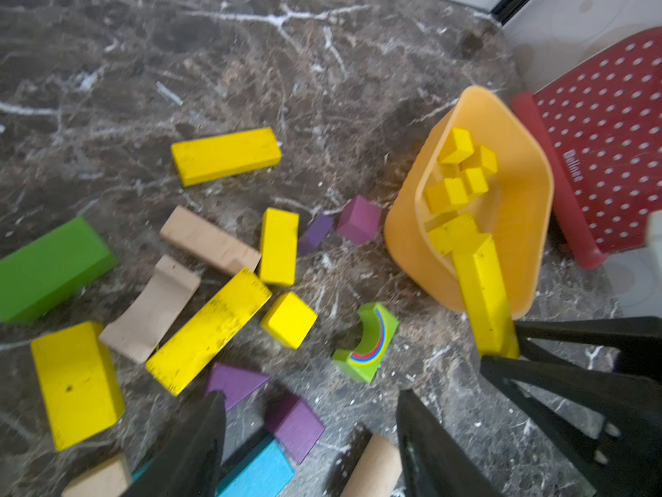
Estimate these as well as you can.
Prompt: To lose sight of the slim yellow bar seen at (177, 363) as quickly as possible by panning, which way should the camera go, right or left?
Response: right

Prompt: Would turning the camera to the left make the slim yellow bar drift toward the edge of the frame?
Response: no

